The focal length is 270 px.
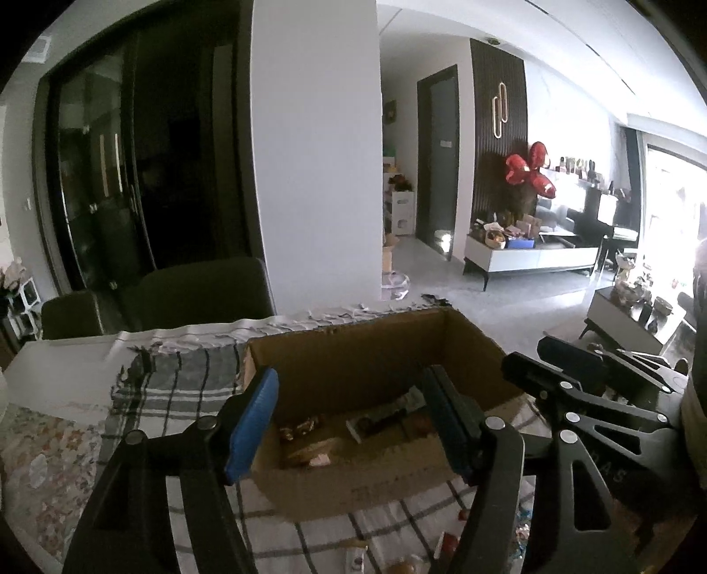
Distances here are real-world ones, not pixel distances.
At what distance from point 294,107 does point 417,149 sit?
8.247 ft

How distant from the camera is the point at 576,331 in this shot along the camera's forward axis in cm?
161.1

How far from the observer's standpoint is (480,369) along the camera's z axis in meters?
0.260

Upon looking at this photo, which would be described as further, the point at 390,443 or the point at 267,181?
the point at 267,181

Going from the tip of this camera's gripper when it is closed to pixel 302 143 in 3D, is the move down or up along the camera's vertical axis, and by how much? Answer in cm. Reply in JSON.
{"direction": "up", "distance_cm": 74.4}

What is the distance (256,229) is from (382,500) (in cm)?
123.6

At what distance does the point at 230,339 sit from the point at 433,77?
3.310m

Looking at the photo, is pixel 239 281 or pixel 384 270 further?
pixel 384 270

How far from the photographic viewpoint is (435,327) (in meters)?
0.310

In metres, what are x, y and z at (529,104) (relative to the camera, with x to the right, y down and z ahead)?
(1.767, -1.930, 1.704)

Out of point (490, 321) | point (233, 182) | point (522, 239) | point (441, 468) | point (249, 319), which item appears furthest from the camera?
point (522, 239)

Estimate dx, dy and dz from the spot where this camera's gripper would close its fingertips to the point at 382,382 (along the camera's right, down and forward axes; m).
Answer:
(0.040, 0.068, 0.198)

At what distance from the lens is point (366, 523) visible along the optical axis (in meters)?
0.219

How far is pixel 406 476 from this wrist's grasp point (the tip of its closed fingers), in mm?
137

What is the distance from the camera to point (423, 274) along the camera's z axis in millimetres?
2476

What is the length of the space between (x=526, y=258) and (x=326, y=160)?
1.977m

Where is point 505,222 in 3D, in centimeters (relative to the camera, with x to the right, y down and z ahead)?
(145.1, -72.6, 217.0)

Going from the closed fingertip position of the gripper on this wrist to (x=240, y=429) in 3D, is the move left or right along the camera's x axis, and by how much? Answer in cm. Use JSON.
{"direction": "left", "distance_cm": 3.6}

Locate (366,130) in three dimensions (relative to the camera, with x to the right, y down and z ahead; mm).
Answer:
(76, -797, 1095)

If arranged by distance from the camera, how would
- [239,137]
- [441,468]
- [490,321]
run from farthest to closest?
[490,321], [239,137], [441,468]

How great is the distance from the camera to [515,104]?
169.7 centimetres

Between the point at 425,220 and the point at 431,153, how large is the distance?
88.0cm

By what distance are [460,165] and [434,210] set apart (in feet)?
2.976

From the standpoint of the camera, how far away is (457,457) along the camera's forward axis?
7.4 cm

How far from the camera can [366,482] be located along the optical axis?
0.578ft

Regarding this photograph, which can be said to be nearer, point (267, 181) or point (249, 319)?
point (249, 319)

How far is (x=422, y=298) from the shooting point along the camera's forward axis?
2.039 feet
